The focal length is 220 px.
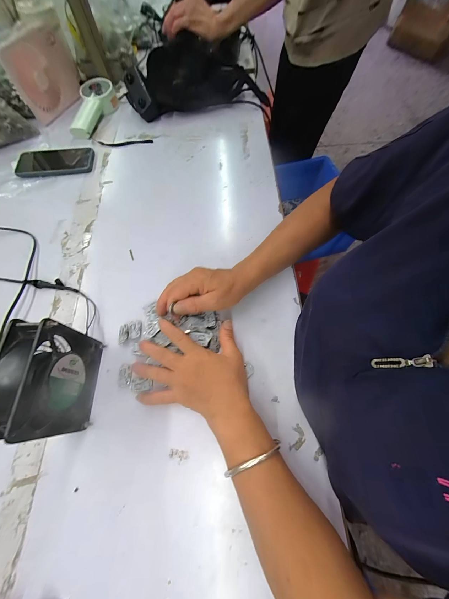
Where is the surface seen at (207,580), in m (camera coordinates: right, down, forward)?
(-0.018, 0.307, 0.231)

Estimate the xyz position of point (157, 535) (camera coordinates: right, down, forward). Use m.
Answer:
(-0.078, 0.275, 0.249)

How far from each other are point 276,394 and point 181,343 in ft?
0.493

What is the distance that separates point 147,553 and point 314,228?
18.08 inches

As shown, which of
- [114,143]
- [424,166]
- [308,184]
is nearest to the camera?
[424,166]

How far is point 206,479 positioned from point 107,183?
1.854 ft

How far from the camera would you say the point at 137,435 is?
29.4 centimetres

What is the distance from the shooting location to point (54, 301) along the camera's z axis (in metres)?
0.379

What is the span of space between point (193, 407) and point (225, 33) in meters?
0.874

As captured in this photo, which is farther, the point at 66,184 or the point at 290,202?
the point at 290,202

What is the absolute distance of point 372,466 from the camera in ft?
0.564

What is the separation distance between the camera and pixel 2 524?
0.258 m

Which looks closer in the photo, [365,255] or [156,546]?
[365,255]

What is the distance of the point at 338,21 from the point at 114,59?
2.186ft

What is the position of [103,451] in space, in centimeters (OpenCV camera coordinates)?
(-16.0, 20.1, 28.7)

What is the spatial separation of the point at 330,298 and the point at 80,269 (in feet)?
1.332

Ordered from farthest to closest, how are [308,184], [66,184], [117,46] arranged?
[308,184]
[117,46]
[66,184]

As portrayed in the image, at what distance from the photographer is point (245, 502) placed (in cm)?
20.9

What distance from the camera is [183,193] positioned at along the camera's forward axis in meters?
0.480

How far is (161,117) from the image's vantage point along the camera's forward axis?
584 millimetres

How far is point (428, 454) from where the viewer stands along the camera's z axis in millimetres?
144

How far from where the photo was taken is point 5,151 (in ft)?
1.741

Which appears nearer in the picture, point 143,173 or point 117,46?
point 143,173
